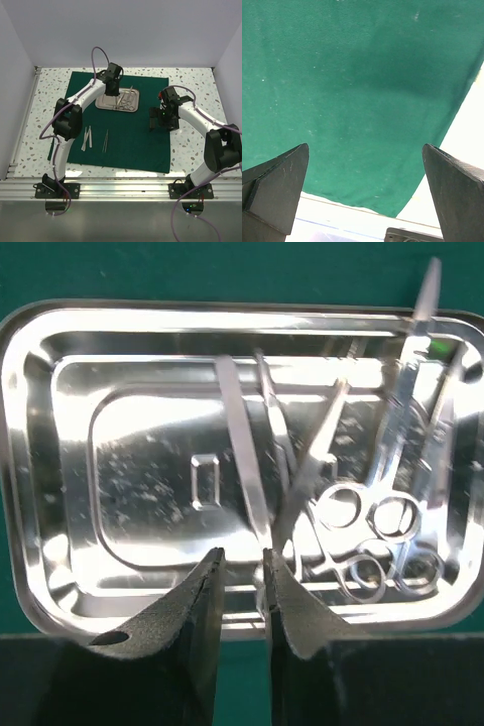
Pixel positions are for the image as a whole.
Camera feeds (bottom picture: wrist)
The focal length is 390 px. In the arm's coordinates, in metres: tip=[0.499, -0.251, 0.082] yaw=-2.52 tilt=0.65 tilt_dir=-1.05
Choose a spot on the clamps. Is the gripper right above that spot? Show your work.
Clamps: pixel (373, 516)
Going straight down, the gripper lands at: (241, 513)
Offset right in the image ≈ 0.071 m
Offset up in the image ≈ -0.003 m
Image right, in the arm's axes = (cos(yaw), sin(yaw)) = (cos(-2.52), sin(-2.52)) = (-0.813, -0.582)
Image up, in the arm's axes = (-sin(yaw), cos(yaw)) = (0.582, -0.813)
Move = offset right × image right + offset up × image up = 0.071 × (-0.813, -0.582) + (-0.003) × (0.582, -0.813) = (-0.059, -0.039) m
Target = tip + move = (0.499, -0.251) + (-0.059, -0.039) = (0.440, -0.290) m
Distance to move = √((-0.059)² + (-0.039)²) = 0.071 m
Lined up (within 0.02 m)? 0.071 ≥ 0.02, so no
